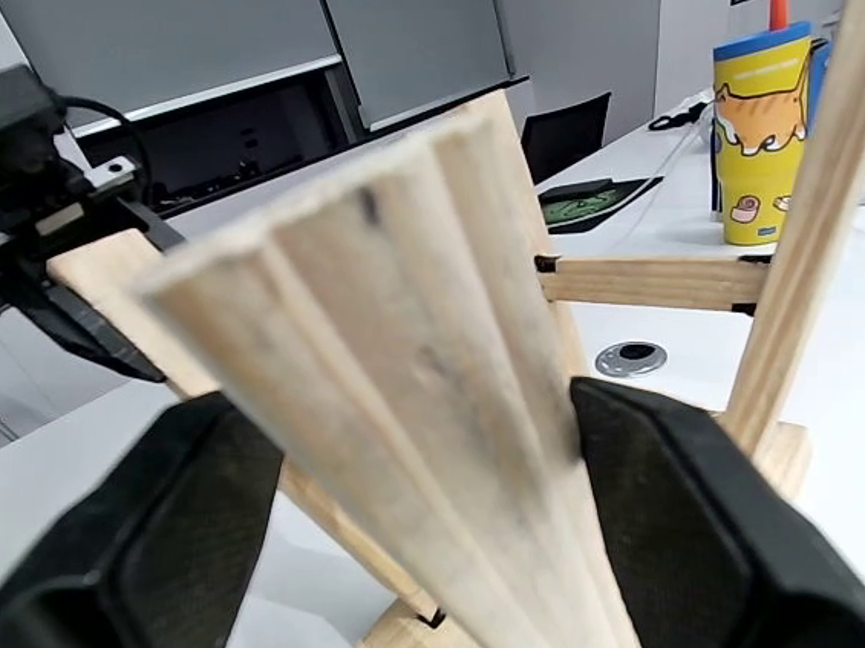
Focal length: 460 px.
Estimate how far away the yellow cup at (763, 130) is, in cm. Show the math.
Physical size ≈ 20.6 cm
Opposite edges: (763, 34), (763, 242)
Size in pixels = 242 - 34 = 208 px
Distance from the camera = focal length × physical size / size in pixels = 460 × 20.6 / 208 = 45.6 cm
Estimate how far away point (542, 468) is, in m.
0.090
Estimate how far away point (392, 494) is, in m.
0.072
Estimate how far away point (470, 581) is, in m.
0.087
